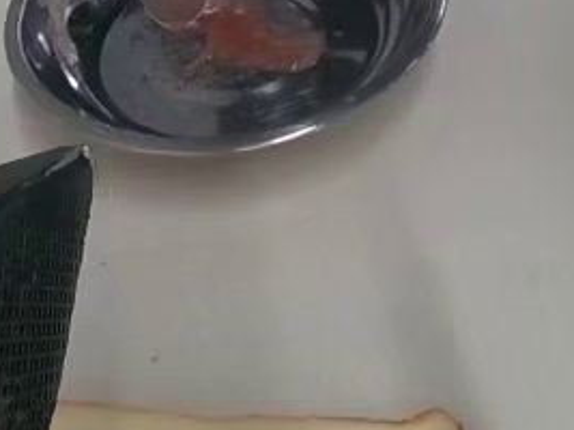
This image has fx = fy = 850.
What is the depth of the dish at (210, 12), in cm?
26.7
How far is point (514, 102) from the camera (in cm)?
25.7
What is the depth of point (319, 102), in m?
0.26
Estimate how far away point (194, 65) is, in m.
0.28
